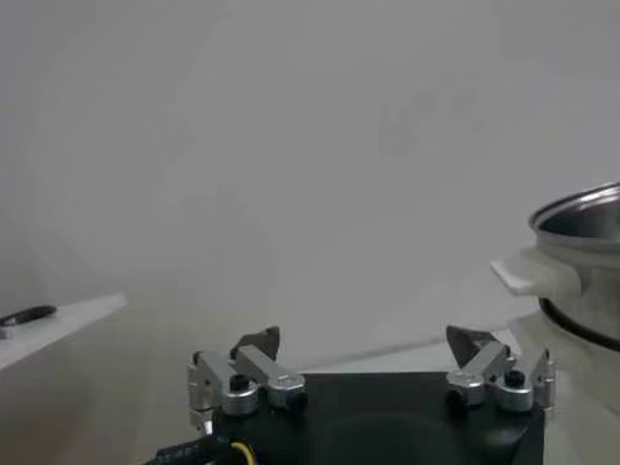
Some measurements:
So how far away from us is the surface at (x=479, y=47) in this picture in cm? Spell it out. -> Fifty-eight centimetres
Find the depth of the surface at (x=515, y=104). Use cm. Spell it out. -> Fifty-nine centimetres
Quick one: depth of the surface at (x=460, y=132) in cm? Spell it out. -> Sixty-one centimetres
